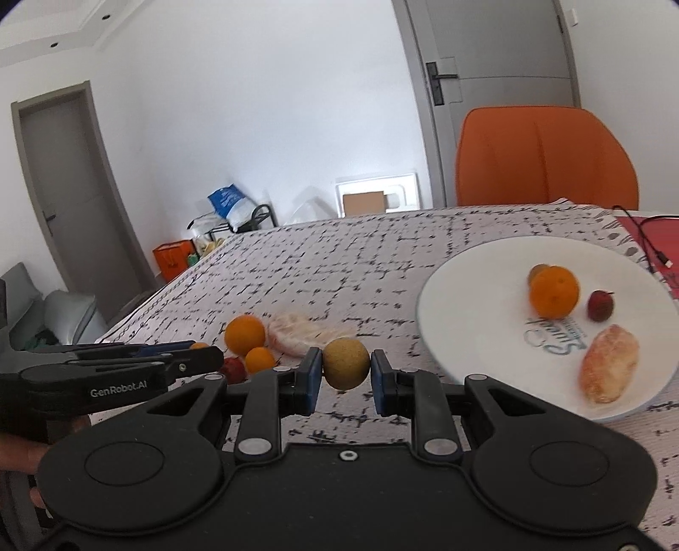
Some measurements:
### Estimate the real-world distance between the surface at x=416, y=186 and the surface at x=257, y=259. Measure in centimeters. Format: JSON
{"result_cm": 135.3}

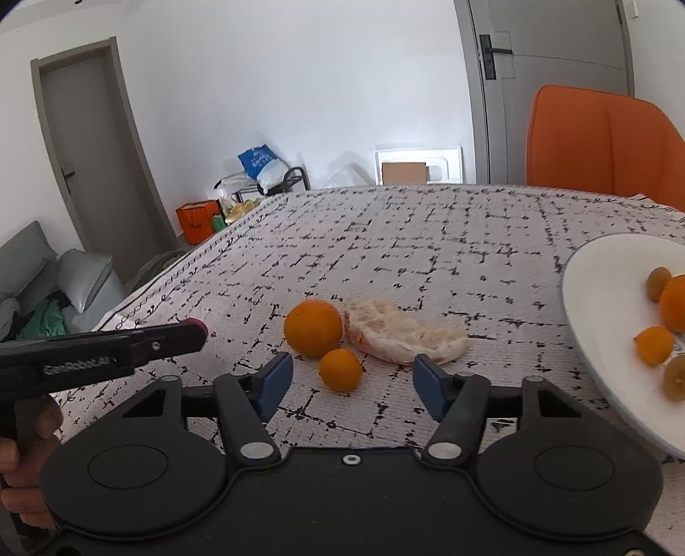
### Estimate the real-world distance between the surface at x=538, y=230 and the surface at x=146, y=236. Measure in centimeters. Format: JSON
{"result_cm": 278.4}

